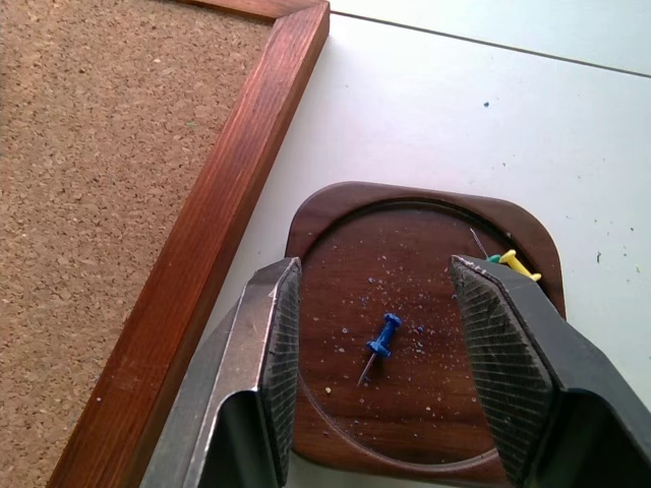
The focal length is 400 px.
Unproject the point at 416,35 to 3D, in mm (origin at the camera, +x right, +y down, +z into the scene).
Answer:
(42, -92, 175)

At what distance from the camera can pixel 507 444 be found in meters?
0.071

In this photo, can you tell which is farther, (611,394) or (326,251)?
(326,251)

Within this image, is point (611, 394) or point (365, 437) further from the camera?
point (365, 437)

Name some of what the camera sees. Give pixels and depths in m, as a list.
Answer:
- dark tray (337,203): 0.138 m
- blue pushpin (381,339): 0.125 m

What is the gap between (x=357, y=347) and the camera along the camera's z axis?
0.125 metres

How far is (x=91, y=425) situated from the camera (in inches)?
4.38

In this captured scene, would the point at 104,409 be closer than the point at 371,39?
Yes

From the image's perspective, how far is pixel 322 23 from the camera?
0.563 feet

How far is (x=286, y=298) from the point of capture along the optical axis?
8.2cm

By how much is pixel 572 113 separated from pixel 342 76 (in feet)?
0.320

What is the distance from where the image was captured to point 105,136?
0.495ft

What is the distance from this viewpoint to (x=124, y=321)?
12.5 centimetres

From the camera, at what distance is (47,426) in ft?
0.371

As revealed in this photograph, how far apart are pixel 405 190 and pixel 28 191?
134 millimetres

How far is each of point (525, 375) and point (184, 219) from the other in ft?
0.366

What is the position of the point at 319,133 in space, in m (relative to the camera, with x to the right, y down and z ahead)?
(0.000, -0.043, 0.156)

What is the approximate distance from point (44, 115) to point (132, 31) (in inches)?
2.10
